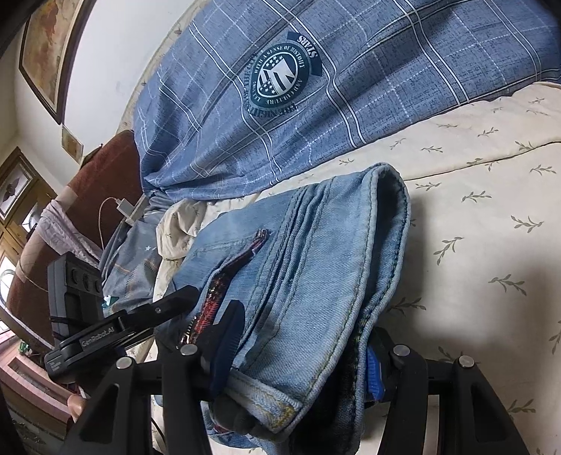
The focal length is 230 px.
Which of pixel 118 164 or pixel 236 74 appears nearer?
pixel 236 74

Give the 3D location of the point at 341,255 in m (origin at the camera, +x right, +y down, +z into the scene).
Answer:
(0.030, 0.014, 0.113)

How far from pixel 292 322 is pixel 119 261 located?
0.58m

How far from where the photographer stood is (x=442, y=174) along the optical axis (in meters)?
0.17

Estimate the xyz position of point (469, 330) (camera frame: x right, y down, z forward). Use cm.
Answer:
(10.7, 5.7, 8.9)

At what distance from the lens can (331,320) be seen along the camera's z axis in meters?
0.09

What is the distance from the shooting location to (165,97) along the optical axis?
444mm

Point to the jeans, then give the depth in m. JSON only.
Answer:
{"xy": [325, 248], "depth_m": 0.123}

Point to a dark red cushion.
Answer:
(93,188)

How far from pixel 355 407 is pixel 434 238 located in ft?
0.42

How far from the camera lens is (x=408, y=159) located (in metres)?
0.21

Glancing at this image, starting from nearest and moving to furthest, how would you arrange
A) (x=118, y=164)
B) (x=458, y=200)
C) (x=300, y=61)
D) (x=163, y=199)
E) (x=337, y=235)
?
(x=337, y=235)
(x=458, y=200)
(x=300, y=61)
(x=163, y=199)
(x=118, y=164)

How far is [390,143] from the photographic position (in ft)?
0.81

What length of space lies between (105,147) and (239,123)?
891mm

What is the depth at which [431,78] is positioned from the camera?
199 millimetres

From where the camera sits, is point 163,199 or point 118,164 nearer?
point 163,199

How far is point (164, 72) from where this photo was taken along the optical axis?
0.42m

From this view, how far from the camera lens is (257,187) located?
41.7 centimetres

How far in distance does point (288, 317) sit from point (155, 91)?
2.042 ft
